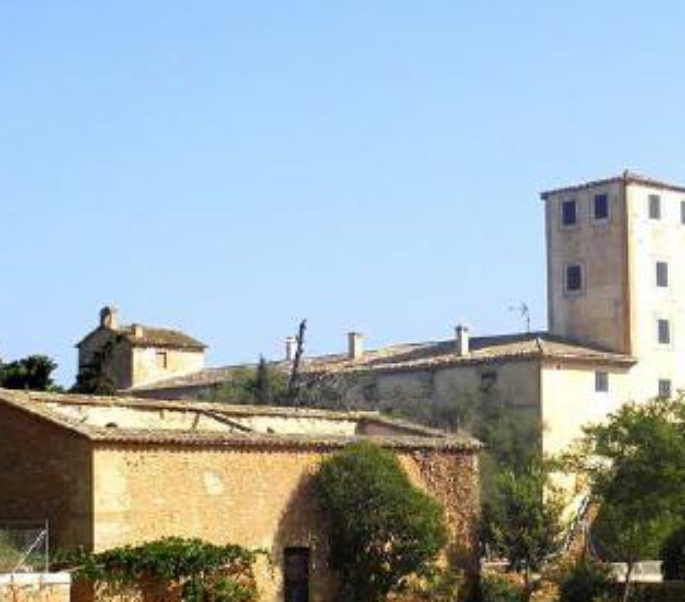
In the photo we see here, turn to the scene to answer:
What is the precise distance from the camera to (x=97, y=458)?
35929mm

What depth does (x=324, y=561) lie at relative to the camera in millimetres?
40780

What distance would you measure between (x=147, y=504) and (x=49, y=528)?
224 centimetres

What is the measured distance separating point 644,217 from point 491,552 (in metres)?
28.6

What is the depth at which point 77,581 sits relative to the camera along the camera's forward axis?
114 ft

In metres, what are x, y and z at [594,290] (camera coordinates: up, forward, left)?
(0.48, 73.51, -11.28)

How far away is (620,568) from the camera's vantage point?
49.7 meters

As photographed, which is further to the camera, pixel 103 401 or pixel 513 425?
pixel 513 425

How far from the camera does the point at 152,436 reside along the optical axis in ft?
121

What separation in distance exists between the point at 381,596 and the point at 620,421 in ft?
24.1

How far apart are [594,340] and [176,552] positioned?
1589 inches

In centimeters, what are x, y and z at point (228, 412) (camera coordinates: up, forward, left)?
(-292, 4286, 297)

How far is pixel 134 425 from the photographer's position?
40192 mm

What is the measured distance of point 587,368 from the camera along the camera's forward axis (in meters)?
68.9

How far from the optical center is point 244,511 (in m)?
39.0

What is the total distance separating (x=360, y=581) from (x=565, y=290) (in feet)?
119

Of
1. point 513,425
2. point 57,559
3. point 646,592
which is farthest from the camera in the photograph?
point 513,425

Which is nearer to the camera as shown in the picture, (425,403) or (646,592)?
(646,592)

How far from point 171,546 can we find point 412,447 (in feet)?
30.9

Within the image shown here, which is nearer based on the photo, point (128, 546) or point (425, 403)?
point (128, 546)

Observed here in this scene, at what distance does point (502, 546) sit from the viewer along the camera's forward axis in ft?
155

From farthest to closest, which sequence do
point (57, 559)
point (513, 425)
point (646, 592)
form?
point (513, 425) > point (646, 592) > point (57, 559)

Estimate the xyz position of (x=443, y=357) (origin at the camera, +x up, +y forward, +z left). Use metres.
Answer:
(-2.46, 70.60, -4.34)
